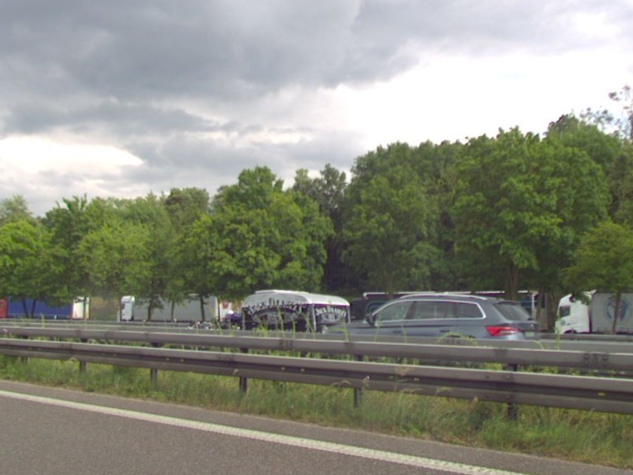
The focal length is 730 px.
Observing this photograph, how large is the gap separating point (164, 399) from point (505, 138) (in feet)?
119

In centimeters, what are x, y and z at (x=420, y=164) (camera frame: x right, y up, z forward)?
(1096, 743, 7886)

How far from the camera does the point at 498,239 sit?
1514 inches

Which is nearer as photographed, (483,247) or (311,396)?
(311,396)

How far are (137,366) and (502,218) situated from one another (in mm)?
30321

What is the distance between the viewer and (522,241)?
38202 millimetres

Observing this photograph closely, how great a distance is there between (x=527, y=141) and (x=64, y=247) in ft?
151

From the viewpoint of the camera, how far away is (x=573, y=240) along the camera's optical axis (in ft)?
126

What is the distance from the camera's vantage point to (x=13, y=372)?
12.9 metres

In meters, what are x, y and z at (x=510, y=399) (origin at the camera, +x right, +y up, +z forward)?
(1.94, -1.58, 7.31)

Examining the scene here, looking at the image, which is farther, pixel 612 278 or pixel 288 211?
pixel 288 211

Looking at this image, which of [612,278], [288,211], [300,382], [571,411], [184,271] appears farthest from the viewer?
[184,271]

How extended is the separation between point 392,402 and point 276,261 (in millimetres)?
41007

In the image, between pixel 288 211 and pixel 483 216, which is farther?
pixel 288 211

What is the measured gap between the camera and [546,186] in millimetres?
38374

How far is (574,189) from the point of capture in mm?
40900

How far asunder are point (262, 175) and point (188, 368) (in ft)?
151

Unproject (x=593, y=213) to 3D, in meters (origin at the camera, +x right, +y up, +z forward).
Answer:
(14.44, 1.20, 38.90)

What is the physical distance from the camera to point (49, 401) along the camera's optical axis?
10.1m

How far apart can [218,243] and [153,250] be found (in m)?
17.9

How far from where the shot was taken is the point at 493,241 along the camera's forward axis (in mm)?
38565

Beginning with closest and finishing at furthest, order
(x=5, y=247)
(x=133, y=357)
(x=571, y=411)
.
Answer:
(x=571, y=411), (x=133, y=357), (x=5, y=247)

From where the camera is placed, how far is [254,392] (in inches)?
367
